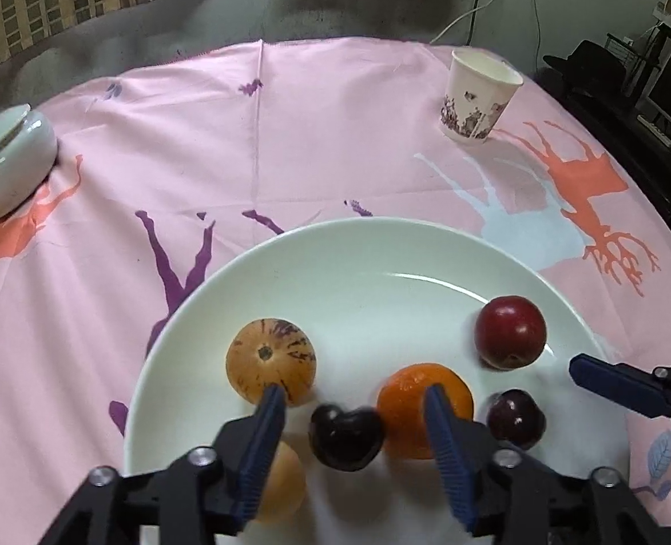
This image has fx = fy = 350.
**In this picture, how far from the camera is the spot at pixel 562,335?**
175mm

**The spot at pixel 361,50 vs the spot at pixel 225,27, which is nearer the lens?**
the spot at pixel 361,50

**The spot at pixel 424,147 closer than the spot at pixel 201,286? (Y/N)**
N

**Camera distance of the spot at pixel 235,238?**
232mm

**depth from camera for the spot at pixel 389,421**
140mm

**What is the distance between the spot at pixel 235,238 and the spot at pixel 389,421, measured point to point?**
156mm

